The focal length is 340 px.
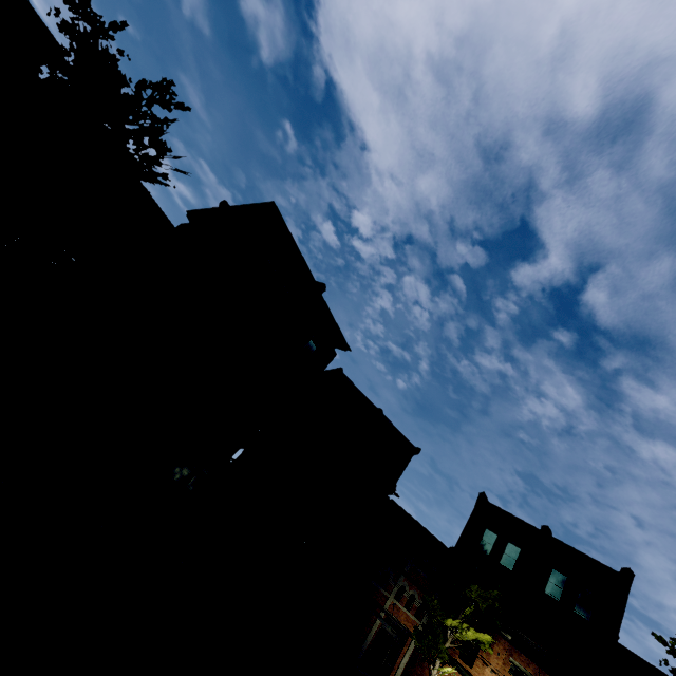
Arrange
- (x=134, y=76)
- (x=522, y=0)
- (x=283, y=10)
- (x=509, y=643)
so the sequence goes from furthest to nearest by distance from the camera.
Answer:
(x=522, y=0) > (x=283, y=10) > (x=134, y=76) > (x=509, y=643)

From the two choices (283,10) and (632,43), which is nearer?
(283,10)

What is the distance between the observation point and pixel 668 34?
77.7 m

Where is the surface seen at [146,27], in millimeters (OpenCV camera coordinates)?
(-36335, -58757, 64062)

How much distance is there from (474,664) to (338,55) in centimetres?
10369

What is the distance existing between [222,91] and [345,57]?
2969 centimetres

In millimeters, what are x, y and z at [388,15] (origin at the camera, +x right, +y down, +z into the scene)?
(11300, -72676, 76125)

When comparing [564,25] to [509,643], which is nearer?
[509,643]

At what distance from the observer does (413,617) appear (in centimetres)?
2538

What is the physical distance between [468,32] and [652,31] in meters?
41.8

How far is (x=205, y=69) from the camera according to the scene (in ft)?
233

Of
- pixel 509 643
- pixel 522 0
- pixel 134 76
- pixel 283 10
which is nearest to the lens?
pixel 509 643

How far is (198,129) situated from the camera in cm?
7462

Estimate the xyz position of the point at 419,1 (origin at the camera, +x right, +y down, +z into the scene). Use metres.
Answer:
(18.33, -75.33, 75.69)

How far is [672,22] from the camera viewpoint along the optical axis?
251 ft

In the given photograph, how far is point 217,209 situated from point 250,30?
75148mm

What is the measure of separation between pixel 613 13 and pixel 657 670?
11834 centimetres

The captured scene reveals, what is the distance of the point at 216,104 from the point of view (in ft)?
244

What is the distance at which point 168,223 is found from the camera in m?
14.5

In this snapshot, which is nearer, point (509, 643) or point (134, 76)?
point (509, 643)

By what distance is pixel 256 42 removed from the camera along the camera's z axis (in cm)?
7231

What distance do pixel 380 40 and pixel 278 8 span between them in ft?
77.5

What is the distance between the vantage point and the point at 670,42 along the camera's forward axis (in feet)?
257
